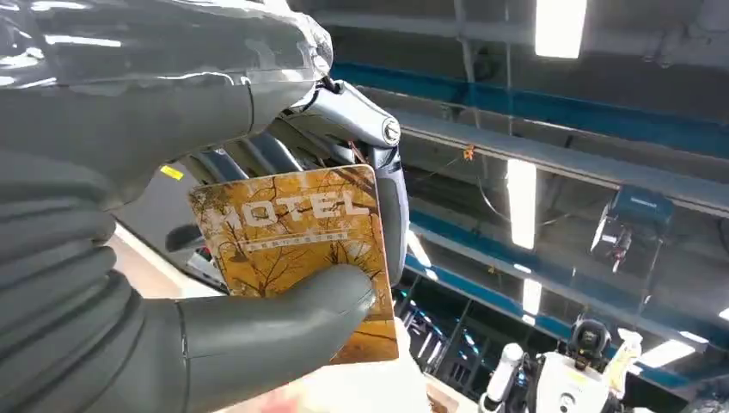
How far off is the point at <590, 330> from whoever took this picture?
1.64 metres
